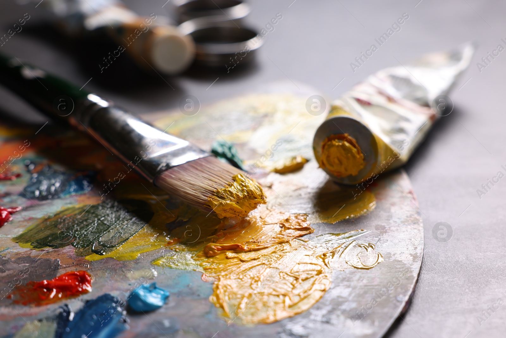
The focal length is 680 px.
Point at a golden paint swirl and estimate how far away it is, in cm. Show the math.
Position in the image: (268, 264)
Edges: (152, 262), (381, 258)
Size in pixels = √((381 - 152)² + (262 - 258)²) = 229 px
Actual size ≈ 6.2 cm
Depth = focal length × actual size / size in pixels = 680 × 6.2 / 229 = 18.4 cm
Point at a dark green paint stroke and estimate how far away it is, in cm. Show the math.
Position in the image: (89, 226)
Edges: (12, 239), (153, 214)
Size in pixels = √((153 - 12)² + (239 - 214)²) = 143 px
Actual size ≈ 4.2 cm
Depth = focal length × actual size / size in pixels = 680 × 4.2 / 143 = 20.0 cm
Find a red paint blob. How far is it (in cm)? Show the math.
Position in the image: (53, 289)
Edges: (9, 297), (91, 279)
Size in pixels = √((91 - 9)² + (297 - 279)²) = 84 px
Actual size ≈ 2.2 cm
Depth = focal length × actual size / size in pixels = 680 × 2.2 / 84 = 17.8 cm
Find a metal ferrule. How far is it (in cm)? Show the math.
Position in the image: (133, 138)
Edges: (75, 110), (208, 155)
Size in pixels = √((208 - 75)² + (155 - 110)²) = 140 px
Actual size ≈ 4.4 cm
Depth = focal length × actual size / size in pixels = 680 × 4.4 / 140 = 21.4 cm
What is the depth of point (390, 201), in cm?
20.5
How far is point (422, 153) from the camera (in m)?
0.24
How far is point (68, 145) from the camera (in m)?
0.24
